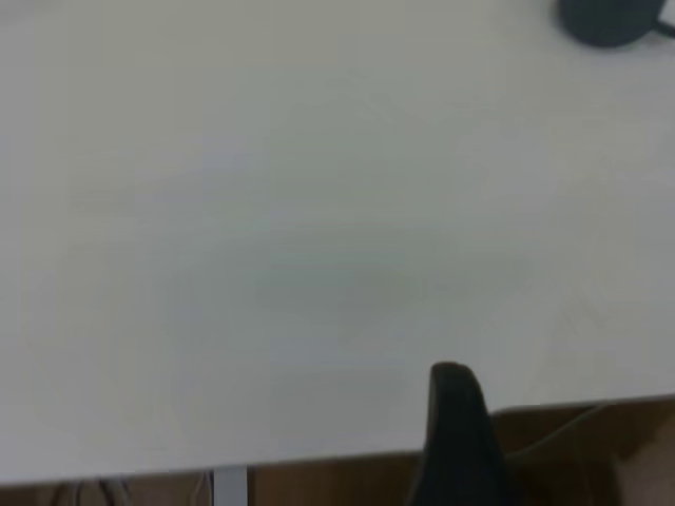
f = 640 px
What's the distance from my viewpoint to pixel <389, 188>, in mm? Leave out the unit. 557
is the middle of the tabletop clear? yes, there's nothing sitting in the middle of it.
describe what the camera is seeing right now a plain, pale tabletop fills most of the view, with a dark rounded object partly visible at the top right corner. a dark finger-like shape, probably part of the gripper, pokes in from the bottom. below the table's edge there's a brownish area with some cables.
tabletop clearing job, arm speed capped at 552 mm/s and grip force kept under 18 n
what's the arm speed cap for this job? the arm speed is capped at 552 mm/s.
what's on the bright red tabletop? the tabletop is whitish, not red.
